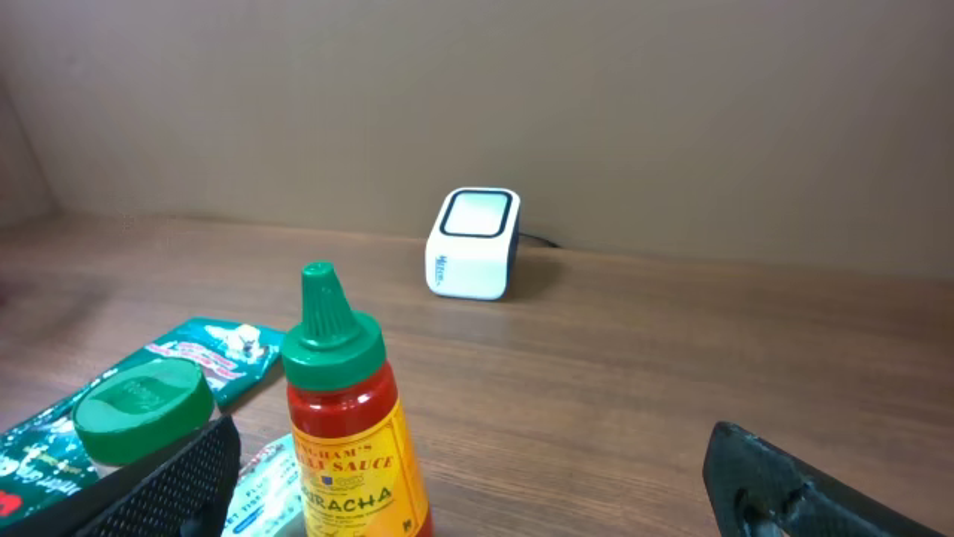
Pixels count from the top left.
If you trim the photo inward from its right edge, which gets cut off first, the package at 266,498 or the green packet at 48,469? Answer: the package
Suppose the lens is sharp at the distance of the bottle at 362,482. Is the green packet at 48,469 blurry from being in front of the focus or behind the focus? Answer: behind the focus
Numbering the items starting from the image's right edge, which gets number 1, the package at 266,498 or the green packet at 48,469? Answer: the package
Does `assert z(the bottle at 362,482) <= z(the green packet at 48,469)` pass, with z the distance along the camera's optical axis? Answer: yes
